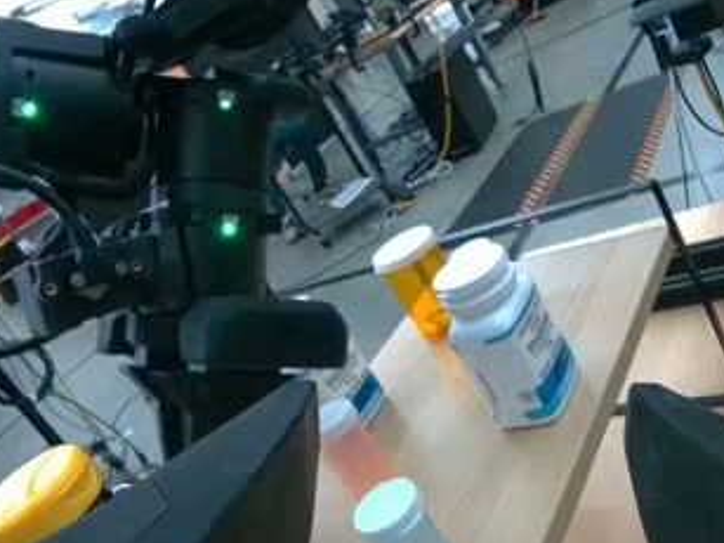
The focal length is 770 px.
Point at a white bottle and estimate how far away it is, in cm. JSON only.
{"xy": [510, 345], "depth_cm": 35.2}
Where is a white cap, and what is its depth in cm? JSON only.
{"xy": [402, 251], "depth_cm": 49.2}
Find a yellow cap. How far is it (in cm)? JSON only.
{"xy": [45, 496], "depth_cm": 24.9}
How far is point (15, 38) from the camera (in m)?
0.332
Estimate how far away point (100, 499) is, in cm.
26.6
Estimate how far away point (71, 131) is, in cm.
33.9
